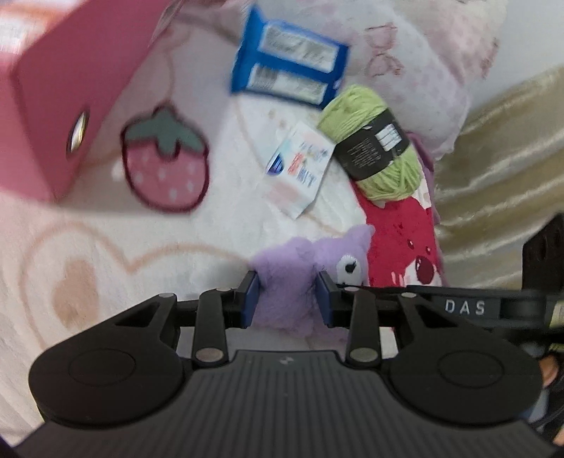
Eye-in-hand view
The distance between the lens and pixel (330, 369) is 5.3 centimetres.
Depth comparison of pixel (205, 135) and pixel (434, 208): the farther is pixel (434, 208).
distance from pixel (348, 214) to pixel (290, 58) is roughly 15.8 centimetres
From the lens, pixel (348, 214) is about 24.4 centimetres away.
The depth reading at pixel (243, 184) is 18.6 centimetres.
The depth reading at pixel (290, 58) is 21.4 centimetres.
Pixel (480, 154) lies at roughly 57.9 centimetres from the camera.
